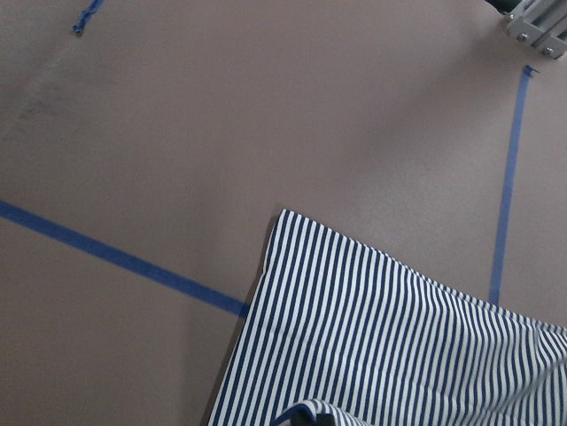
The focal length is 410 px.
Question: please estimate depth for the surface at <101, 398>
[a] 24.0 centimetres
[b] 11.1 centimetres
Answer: [a] 24.0 centimetres

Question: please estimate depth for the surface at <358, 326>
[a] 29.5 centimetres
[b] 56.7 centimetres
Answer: [a] 29.5 centimetres

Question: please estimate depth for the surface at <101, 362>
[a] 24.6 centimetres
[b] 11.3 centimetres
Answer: [a] 24.6 centimetres

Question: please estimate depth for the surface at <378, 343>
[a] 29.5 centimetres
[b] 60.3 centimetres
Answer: [a] 29.5 centimetres

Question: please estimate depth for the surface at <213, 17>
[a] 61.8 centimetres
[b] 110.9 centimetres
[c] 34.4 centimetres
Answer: [c] 34.4 centimetres

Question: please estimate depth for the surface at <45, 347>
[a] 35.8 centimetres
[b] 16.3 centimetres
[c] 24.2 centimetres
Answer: [c] 24.2 centimetres

